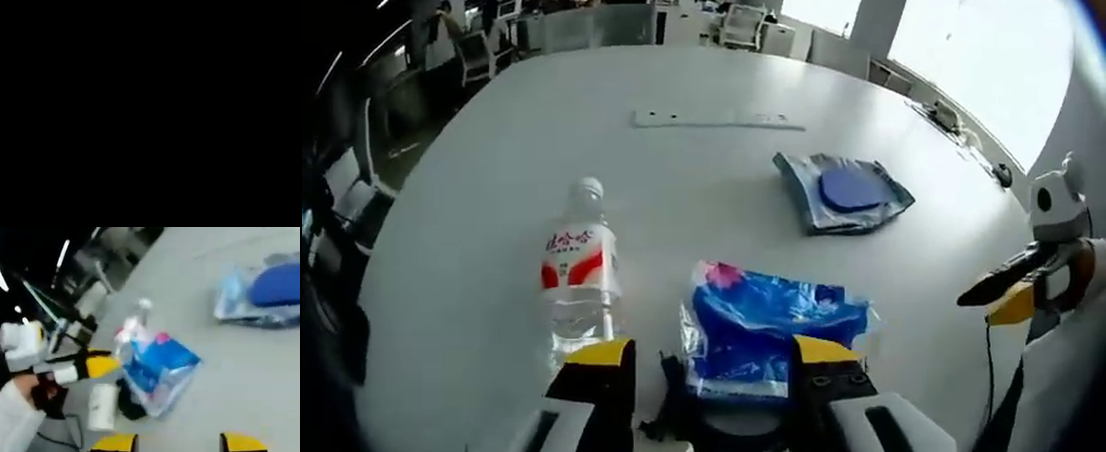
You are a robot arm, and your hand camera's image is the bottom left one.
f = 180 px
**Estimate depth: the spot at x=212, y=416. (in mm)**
The z-distance from the camera to the spot at x=212, y=416 is 181 millimeters.

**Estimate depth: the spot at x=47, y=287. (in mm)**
The z-distance from the camera to the spot at x=47, y=287 is 4408 millimeters.

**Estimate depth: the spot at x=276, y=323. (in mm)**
The z-distance from the camera to the spot at x=276, y=323 is 173 millimeters.

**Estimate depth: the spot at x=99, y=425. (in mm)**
The z-distance from the camera to the spot at x=99, y=425 is 288 millimeters.

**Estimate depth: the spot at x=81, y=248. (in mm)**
The z-distance from the camera to the spot at x=81, y=248 is 4366 millimeters.

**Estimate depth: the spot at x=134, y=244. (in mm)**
The z-distance from the camera to the spot at x=134, y=244 is 4018 millimeters.

